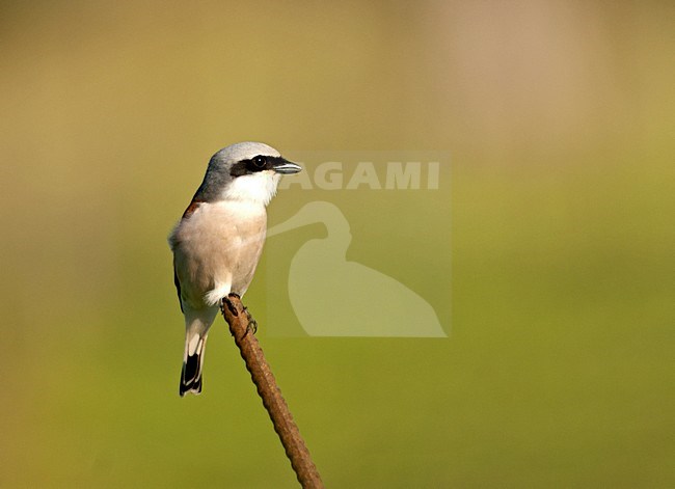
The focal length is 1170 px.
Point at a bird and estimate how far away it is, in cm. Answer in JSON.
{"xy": [222, 241], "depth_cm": 68.7}
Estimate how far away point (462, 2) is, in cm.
91.9
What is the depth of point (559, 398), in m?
0.814
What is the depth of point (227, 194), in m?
0.678
